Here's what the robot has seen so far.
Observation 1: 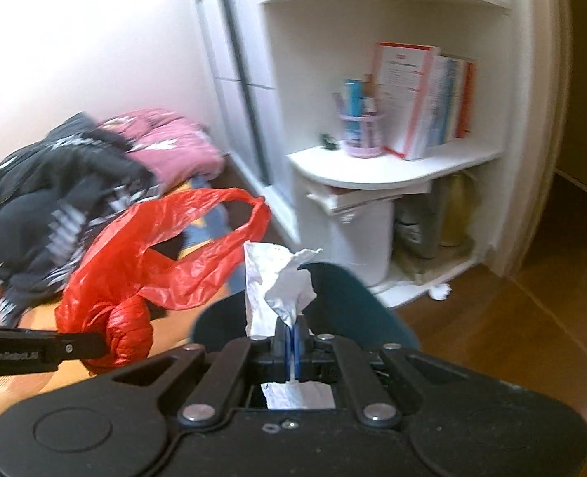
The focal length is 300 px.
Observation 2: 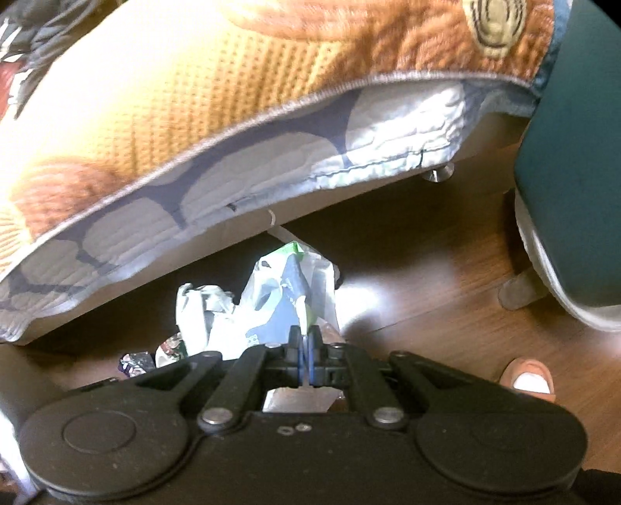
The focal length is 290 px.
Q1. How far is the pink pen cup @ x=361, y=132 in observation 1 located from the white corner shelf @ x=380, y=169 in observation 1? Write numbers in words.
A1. Ten centimetres.

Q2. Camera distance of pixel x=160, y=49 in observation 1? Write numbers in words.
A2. One hundred thirty centimetres.

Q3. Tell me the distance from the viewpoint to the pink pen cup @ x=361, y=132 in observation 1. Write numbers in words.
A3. Sixty-five centimetres.

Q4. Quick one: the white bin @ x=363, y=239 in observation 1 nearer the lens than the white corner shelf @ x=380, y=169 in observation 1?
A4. No.

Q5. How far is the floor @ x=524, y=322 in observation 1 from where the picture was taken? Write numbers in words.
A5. Sixty-nine centimetres.

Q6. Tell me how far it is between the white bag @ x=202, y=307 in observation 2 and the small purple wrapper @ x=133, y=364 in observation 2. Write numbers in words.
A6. Thirty-six centimetres.

